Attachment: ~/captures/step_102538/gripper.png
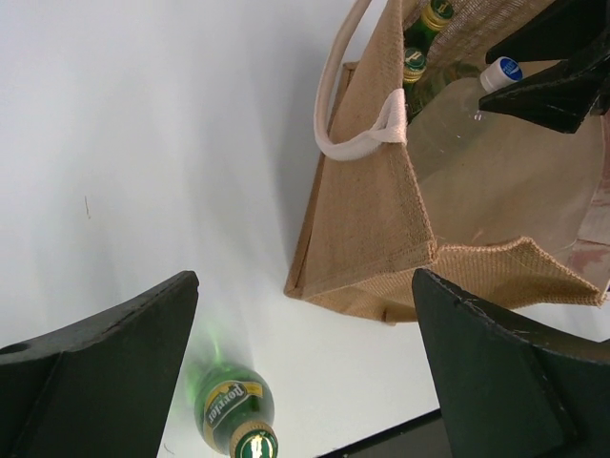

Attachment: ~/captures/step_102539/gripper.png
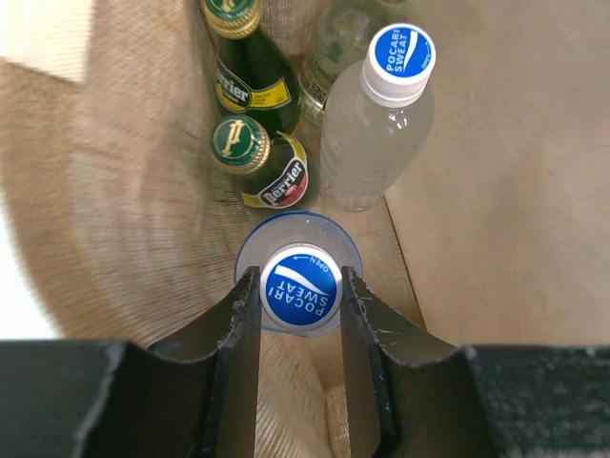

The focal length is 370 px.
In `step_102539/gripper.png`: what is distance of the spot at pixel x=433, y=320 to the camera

340 millimetres.

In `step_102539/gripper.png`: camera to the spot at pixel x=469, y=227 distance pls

283 millimetres.

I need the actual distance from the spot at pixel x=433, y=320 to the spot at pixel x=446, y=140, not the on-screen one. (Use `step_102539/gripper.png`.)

161 millimetres.

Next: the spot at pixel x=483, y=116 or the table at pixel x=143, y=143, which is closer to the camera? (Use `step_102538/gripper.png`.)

The spot at pixel x=483, y=116.

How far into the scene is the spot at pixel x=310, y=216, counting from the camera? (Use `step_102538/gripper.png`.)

457 millimetres.

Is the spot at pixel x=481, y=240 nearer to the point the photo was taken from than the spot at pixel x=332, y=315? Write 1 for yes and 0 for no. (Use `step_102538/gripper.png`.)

1

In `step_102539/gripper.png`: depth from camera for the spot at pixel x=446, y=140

283 millimetres.

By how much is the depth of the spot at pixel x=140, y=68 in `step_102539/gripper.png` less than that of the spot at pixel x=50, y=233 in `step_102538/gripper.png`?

213 millimetres.

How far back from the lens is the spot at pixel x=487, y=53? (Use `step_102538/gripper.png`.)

354 millimetres.

